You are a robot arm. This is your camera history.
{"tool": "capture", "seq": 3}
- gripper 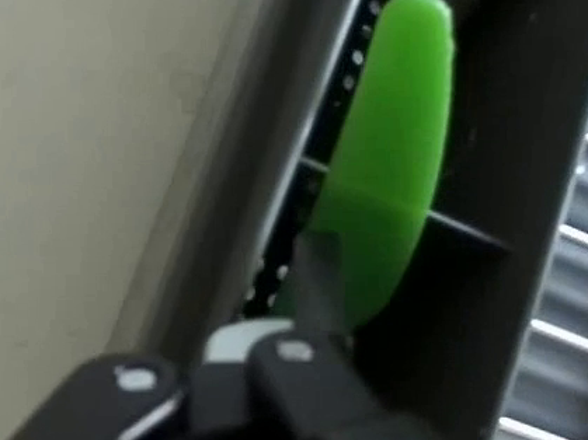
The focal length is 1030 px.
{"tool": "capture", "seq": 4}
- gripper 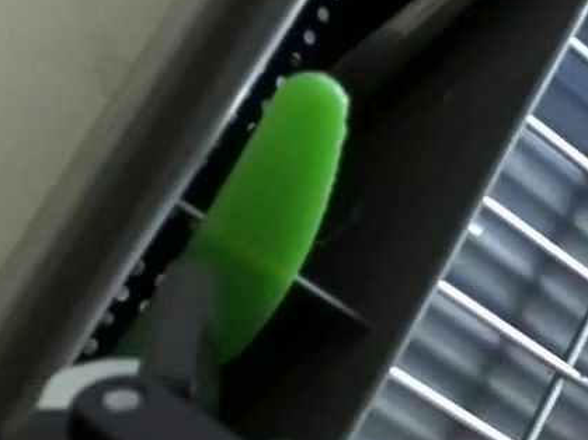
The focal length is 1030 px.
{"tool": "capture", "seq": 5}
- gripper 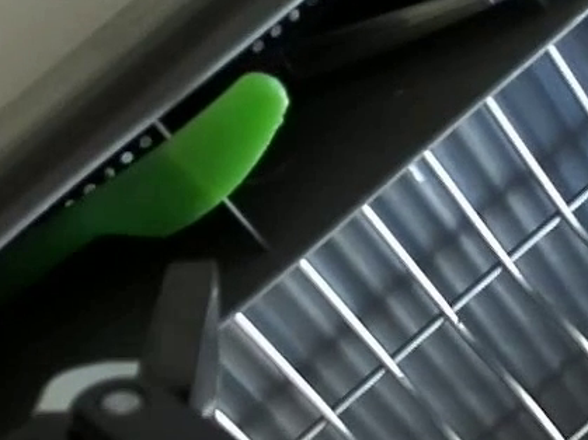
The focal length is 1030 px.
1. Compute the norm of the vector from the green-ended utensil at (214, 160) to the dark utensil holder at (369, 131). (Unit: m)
0.053
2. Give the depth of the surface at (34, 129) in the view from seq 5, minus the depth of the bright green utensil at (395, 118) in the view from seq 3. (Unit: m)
0.089
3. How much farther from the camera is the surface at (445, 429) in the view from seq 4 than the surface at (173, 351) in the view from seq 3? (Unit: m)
0.137
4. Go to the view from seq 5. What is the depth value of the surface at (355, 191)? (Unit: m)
0.262
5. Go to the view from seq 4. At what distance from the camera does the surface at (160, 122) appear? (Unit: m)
0.197
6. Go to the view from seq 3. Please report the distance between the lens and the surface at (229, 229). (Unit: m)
0.189
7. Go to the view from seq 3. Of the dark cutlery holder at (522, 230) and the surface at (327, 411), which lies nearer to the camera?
surface at (327, 411)
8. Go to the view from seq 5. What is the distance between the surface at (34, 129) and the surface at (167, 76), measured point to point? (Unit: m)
0.043
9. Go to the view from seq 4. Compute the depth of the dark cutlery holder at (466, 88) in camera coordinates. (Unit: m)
0.222
